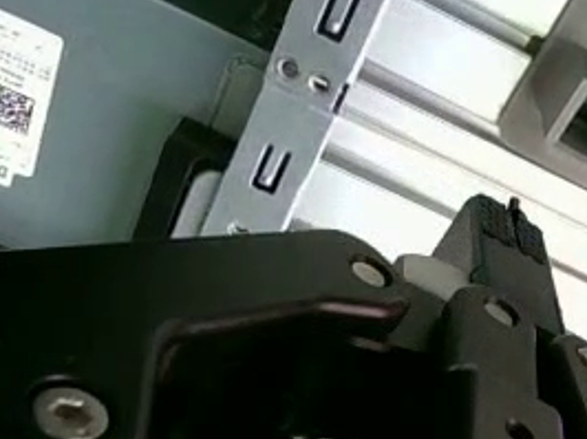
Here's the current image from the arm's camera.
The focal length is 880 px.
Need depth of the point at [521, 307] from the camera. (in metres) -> 0.125 m.
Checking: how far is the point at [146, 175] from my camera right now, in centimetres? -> 21.9 cm.
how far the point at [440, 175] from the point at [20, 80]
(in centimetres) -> 20.5 cm.
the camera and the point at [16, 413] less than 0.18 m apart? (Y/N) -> Y.
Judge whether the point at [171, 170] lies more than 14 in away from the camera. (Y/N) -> N.
